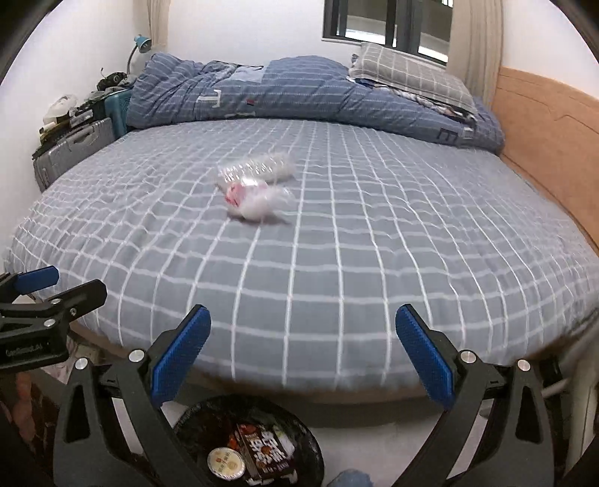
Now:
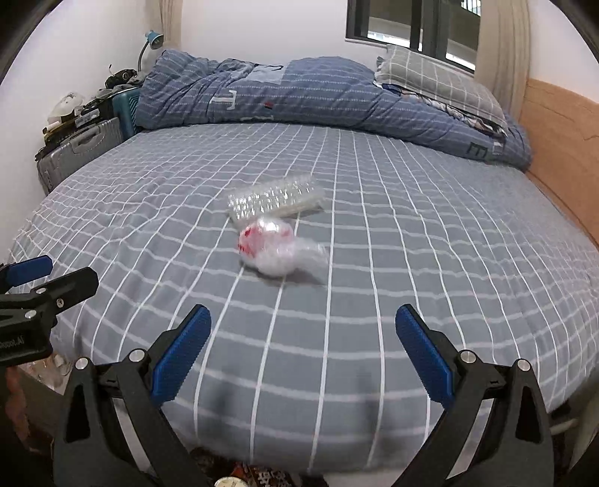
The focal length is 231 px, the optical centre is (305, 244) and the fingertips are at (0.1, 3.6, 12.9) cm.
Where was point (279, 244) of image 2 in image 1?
[257, 193]
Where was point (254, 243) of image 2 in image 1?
[238, 194]
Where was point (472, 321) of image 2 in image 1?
[435, 274]
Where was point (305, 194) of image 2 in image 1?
[280, 165]
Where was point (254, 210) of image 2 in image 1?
[238, 176]
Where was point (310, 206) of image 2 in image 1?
[284, 175]
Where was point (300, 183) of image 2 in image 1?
[275, 157]
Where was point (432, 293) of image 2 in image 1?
[392, 249]
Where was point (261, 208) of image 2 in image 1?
[244, 175]
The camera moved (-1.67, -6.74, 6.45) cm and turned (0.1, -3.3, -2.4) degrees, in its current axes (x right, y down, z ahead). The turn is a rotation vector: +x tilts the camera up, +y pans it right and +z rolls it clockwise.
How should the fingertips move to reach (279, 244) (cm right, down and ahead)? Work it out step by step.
Match in image 1: (257, 193)
Lens distortion: small
Without the rotation = (257, 193) rotated by (-0.1, 3.3, 2.4) degrees = (273, 192)
Disparity in y = 192 − 244 = -52 px
Pixels from centre = 192 − 244 = -52 px
Depth = (focal length × move down − pixels from centre × move ahead) ÷ disparity = (231 × (-6.74) − (-52) × 6.45) ÷ (-52) = (-1556.94 − (-335.4)) ÷ (-52) = -1221.54 ÷ (-52) = 23.5 cm
Right of the camera = (x − centre x) × depth ÷ focal length = (279 − 305) × 23.5 ÷ 231 = -2.6 cm
Down from the camera = (y − centre y) × depth ÷ focal length = (244 − 244) × 23.5 ÷ 231 = 0.0 cm
Offset = (right, down, depth) − fingertips = (-2.6, 0.0, 23.5) − (0.1, 3.6, 12.9) = (-2.7, -3.6, 10.6) cm
Between the fingers? no
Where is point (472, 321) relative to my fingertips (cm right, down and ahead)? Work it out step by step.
Match in image 1: (435, 274)
Lens distortion: too large to triangulate
Depth ≈ 19.9 cm
Right of the camera ≈ 18.8 cm
Down from the camera ≈ 8.7 cm
Offset = (right, down, depth) − fingertips = (18.8, 8.7, 19.9) − (0.1, 3.6, 12.9) = (18.7, 5.1, 7.0) cm
Between the fingers? no
